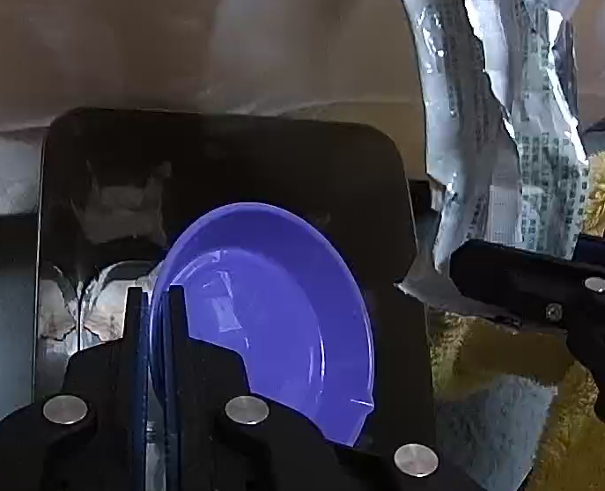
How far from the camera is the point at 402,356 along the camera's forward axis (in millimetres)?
281

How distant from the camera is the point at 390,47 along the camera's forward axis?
0.897 ft

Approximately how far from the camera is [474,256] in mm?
155

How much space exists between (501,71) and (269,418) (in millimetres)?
125

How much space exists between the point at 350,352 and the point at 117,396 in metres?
0.089

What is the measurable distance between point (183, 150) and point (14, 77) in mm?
93

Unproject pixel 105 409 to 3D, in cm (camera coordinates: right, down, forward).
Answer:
(-3.1, 2.8, 8.2)

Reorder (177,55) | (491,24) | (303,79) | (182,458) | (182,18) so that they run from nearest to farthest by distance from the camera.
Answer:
1. (182,458)
2. (491,24)
3. (182,18)
4. (177,55)
5. (303,79)

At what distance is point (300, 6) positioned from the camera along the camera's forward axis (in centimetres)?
22.2

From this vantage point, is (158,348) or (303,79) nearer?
(158,348)

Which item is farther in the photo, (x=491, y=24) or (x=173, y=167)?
(x=173, y=167)

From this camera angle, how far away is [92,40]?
0.198 m

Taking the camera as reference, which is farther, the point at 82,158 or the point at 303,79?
the point at 303,79

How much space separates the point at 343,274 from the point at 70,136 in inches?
5.95

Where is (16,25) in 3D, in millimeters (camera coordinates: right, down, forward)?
(-107, -84, 174)

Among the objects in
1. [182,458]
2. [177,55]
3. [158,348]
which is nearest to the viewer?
[182,458]

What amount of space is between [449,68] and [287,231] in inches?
2.96

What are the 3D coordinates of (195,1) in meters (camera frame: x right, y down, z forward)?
(-0.040, -0.097, 0.197)

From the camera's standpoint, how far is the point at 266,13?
0.219m

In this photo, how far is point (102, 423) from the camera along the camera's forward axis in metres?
0.079

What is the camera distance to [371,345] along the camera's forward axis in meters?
0.162

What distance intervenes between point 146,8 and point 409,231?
179 mm

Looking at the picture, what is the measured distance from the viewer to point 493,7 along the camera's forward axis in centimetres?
15.2
